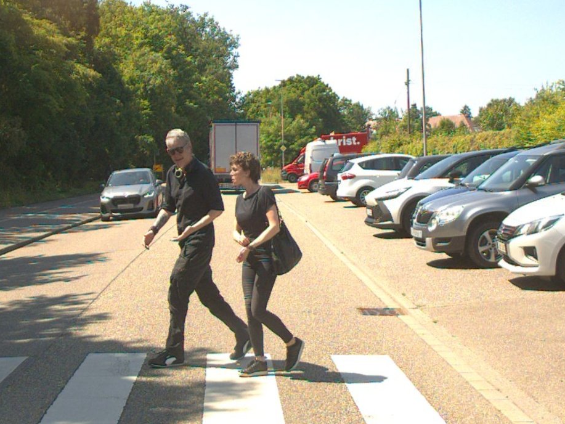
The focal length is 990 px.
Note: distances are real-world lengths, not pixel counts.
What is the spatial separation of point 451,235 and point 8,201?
28.7 meters

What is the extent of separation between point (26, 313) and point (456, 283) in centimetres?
543

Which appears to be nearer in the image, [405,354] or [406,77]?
[405,354]

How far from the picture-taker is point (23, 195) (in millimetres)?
42596

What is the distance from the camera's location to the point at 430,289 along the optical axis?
12478 mm

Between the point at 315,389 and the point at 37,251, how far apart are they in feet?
46.2

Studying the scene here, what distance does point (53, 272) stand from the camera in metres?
15.3

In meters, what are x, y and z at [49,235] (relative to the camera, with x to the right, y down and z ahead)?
(-5.90, 0.58, 25.06)

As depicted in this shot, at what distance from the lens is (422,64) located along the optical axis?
140 feet

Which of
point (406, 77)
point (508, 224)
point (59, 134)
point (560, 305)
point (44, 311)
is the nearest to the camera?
point (560, 305)

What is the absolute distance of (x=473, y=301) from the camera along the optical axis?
11.2 meters

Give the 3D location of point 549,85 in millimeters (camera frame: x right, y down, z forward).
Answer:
(8252, -3710, 30970)

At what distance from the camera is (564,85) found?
95.3 ft

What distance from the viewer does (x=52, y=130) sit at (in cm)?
5074

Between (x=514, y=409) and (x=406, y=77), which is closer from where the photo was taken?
(x=514, y=409)

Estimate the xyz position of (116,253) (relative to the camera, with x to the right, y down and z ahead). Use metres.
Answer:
(-3.06, 0.72, 18.19)

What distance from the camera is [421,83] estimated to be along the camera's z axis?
4279 cm

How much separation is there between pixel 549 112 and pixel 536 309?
20.4 metres

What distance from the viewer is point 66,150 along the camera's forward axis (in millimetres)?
57205

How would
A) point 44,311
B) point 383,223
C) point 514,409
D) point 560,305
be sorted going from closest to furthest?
point 514,409 → point 560,305 → point 44,311 → point 383,223

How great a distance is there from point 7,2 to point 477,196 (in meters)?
33.0

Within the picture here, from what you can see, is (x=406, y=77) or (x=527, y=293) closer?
(x=527, y=293)

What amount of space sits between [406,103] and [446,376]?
240 feet
